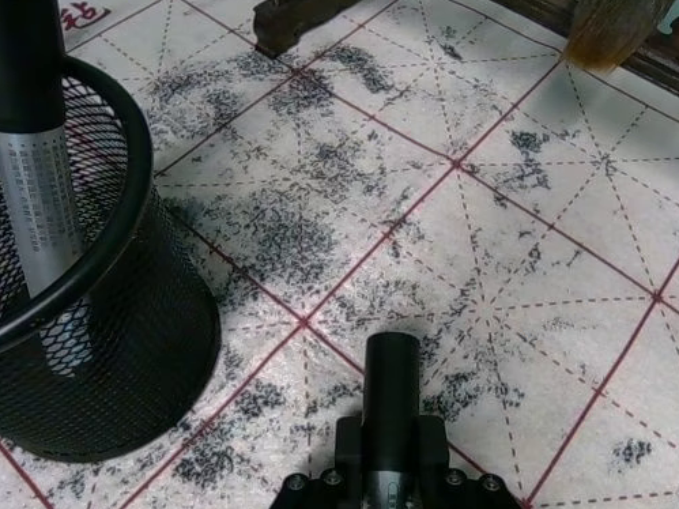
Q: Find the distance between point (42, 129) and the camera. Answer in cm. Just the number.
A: 13.2
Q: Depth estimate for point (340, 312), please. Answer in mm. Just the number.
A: 205
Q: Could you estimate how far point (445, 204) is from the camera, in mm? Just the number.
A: 229
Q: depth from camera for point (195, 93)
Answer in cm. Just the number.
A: 26.8
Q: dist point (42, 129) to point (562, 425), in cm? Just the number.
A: 18.1
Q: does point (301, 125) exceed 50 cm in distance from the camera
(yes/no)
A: no
